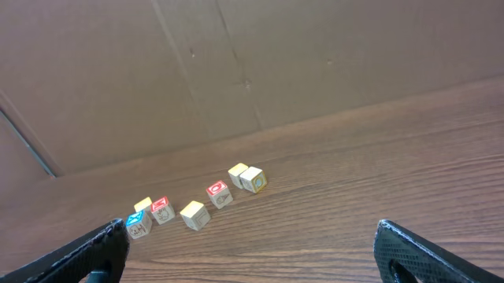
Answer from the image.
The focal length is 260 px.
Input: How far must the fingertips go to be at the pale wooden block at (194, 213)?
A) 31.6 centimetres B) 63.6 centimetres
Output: A) 31.6 centimetres
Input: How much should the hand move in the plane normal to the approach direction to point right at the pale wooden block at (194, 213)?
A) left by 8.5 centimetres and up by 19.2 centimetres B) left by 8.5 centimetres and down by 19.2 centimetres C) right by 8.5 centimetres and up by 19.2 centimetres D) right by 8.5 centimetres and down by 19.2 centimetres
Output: B) left by 8.5 centimetres and down by 19.2 centimetres
